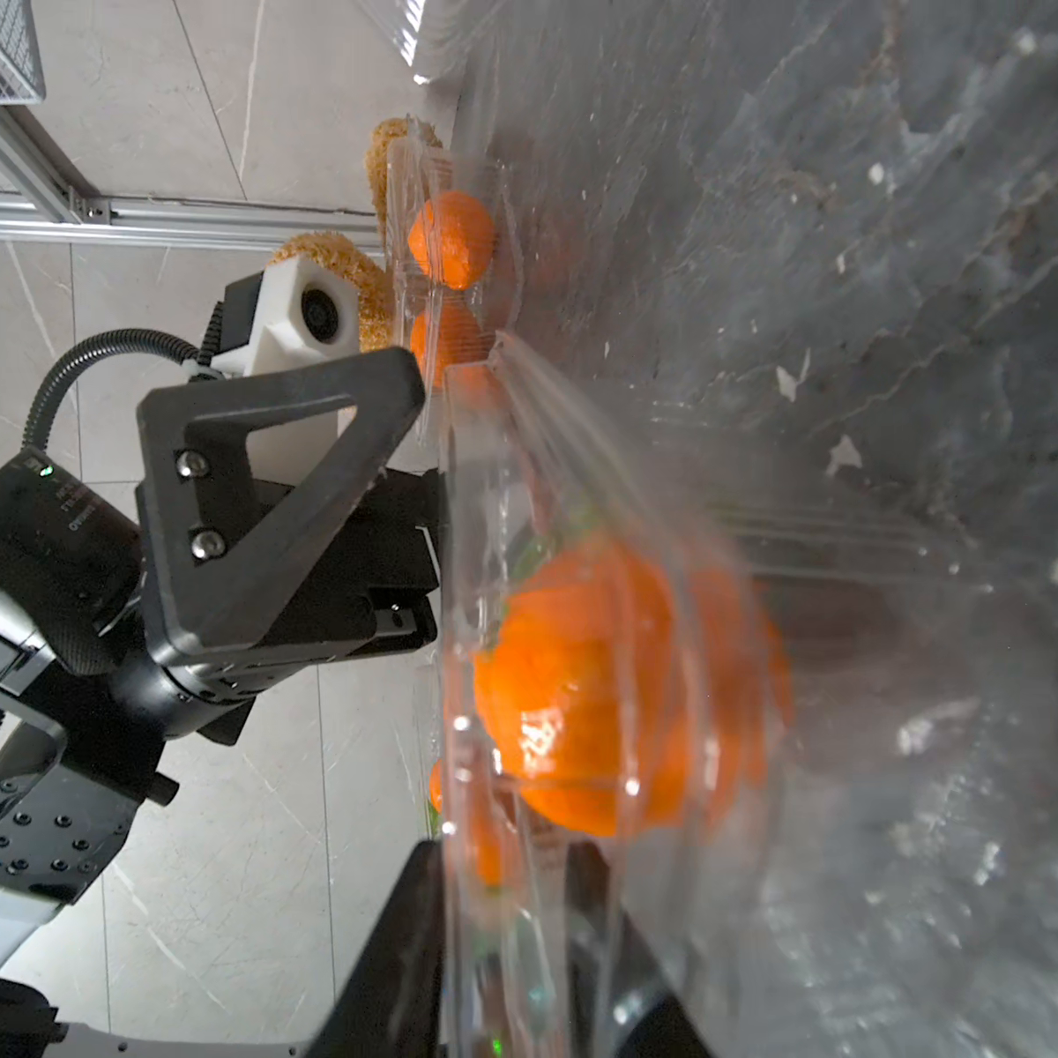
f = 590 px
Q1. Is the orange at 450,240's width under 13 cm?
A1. Yes.

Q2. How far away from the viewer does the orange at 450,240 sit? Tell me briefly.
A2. About 38.0 cm from the camera.

